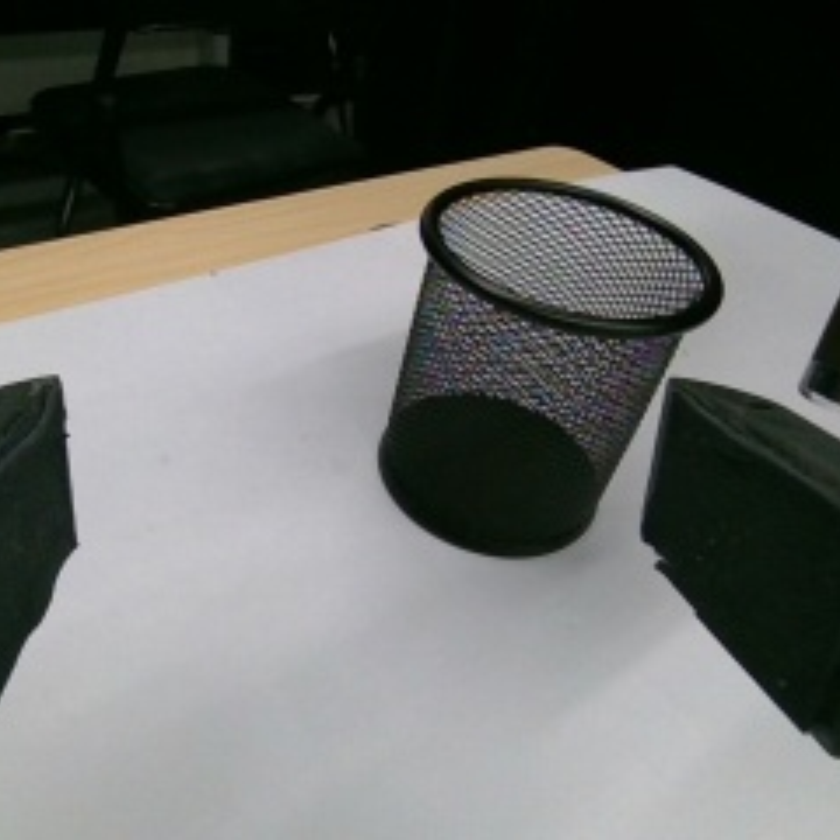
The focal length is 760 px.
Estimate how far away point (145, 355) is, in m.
0.327
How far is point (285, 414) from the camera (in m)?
0.307
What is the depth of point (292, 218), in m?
0.481
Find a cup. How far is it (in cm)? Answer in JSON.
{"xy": [565, 288], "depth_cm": 27.2}
